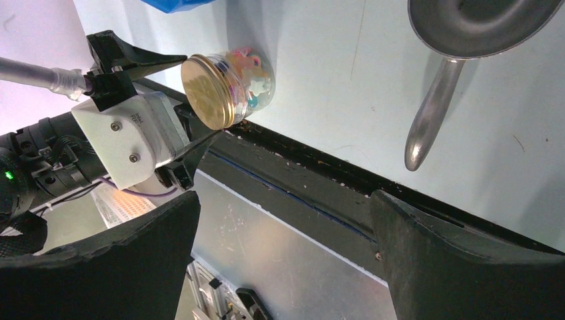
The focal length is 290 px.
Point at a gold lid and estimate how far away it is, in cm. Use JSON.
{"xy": [204, 83], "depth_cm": 31.1}
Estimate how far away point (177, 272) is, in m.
0.120
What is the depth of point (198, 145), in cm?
27.9
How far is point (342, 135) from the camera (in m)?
0.319
